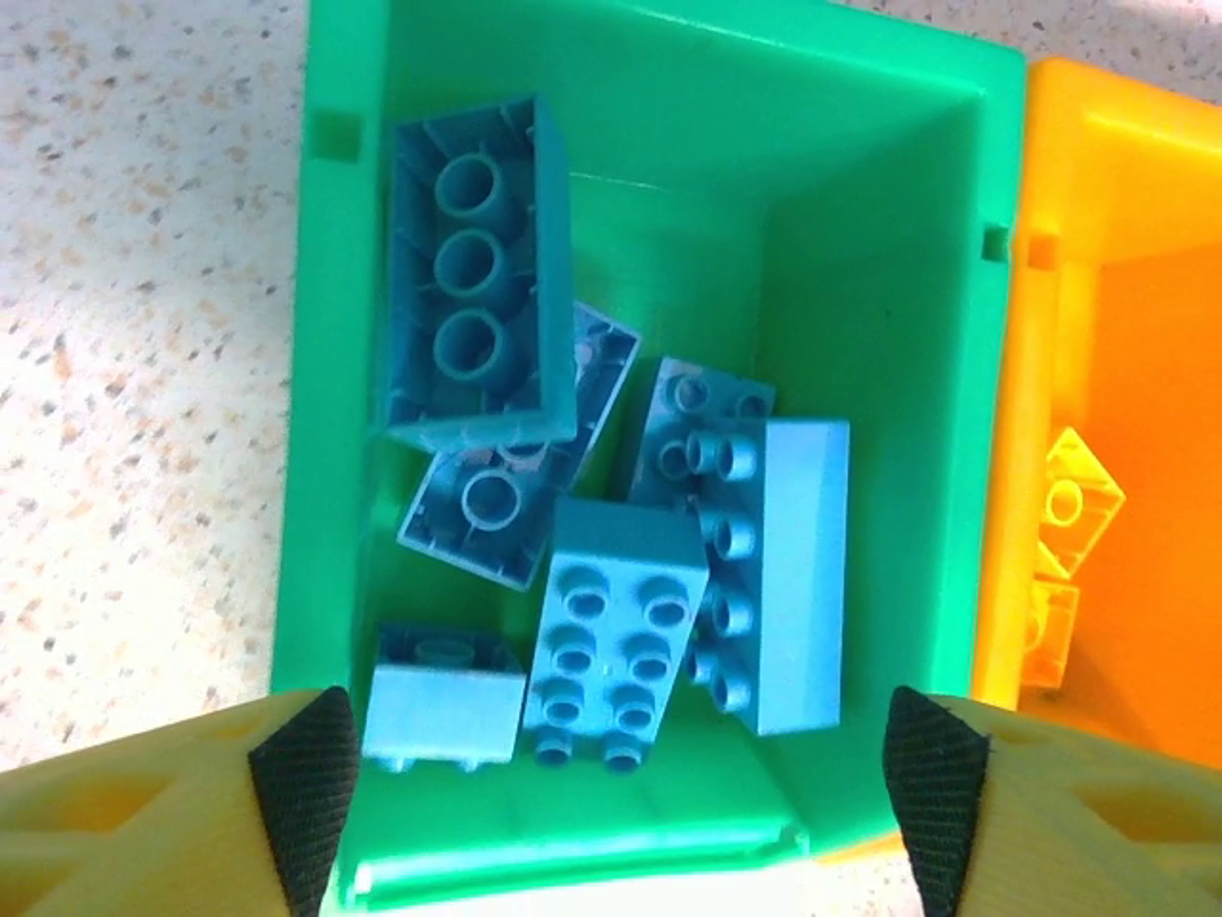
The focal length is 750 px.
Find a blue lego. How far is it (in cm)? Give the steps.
Pixel: (482, 256)
Edge pixels: (469, 111), (479, 445)
Size in the image = sqrt((479 - 469)^2 + (445 - 111)^2) = 334 px
Real size: about 6.5 cm
Distance from the camera = focal length * real size / size in the image = 750 * 6.5 / 334 = 14.6 cm
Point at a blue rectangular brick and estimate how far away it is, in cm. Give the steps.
Pixel: (774, 476)
Edge pixels: (767, 421), (767, 734)
Size in the image = 734 - 421 = 313 px
Real size: about 6.3 cm
Distance from the camera = focal length * real size / size in the image = 750 * 6.3 / 313 = 15.1 cm
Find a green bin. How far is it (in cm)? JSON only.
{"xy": [795, 176], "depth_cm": 17.3}
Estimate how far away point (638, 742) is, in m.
0.172
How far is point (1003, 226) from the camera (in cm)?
13.2
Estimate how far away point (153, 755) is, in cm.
7.1
